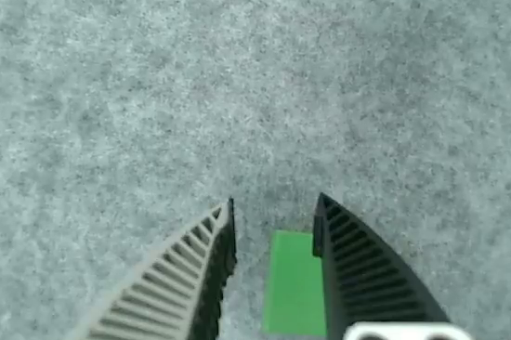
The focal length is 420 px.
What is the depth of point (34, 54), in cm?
15.3
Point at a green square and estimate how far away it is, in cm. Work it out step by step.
Pixel: (294, 303)
Edges: (293, 334), (299, 232)
Apparent span = √((299 − 293)² + (334 − 232)²) = 102 px
True span ≈ 3.6 cm
Distance = focal length × true span / apparent span = 420 × 3.6 / 102 = 14.8 cm
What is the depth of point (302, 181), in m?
0.163
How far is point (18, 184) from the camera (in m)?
0.146
